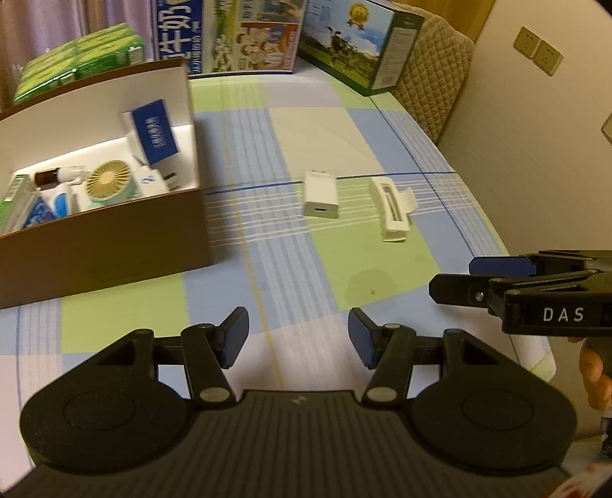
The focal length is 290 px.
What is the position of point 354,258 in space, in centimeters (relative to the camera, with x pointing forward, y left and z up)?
(32.1, -6.3, -1.8)

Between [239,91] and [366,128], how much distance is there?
0.241 metres

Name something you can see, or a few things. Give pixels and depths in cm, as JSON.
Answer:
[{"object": "brown box", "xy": [114, 245], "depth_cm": 19.9}]

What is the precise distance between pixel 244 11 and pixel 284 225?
0.401 metres

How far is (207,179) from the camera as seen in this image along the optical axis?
34.5cm

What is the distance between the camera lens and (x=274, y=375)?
0.239 meters

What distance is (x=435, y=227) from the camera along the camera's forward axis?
14.58 inches

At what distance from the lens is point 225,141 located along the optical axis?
0.387 meters

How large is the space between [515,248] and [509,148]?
336mm

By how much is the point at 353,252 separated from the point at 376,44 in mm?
406

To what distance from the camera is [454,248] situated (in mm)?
356

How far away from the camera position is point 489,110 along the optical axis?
0.731 metres

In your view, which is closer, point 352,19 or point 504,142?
point 352,19

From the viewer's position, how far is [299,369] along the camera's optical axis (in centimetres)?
24.5

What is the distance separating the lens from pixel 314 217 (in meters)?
0.343

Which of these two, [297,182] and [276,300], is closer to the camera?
[276,300]

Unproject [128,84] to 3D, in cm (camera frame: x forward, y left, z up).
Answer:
(28.9, 22.8, 21.3)

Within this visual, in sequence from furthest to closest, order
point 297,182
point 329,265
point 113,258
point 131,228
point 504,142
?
point 504,142, point 297,182, point 329,265, point 113,258, point 131,228
